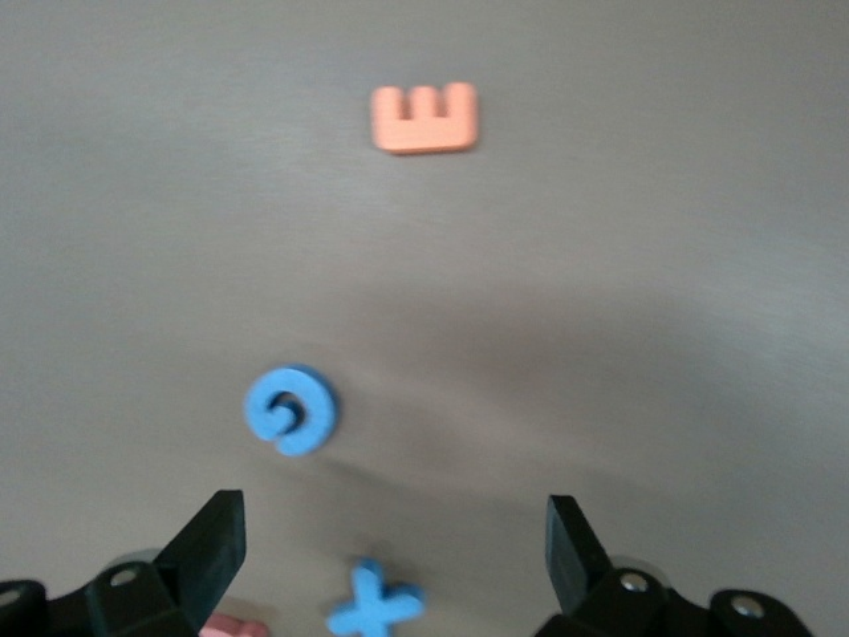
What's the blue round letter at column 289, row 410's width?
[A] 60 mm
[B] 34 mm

[B]

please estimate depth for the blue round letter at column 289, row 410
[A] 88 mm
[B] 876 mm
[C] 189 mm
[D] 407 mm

[C]

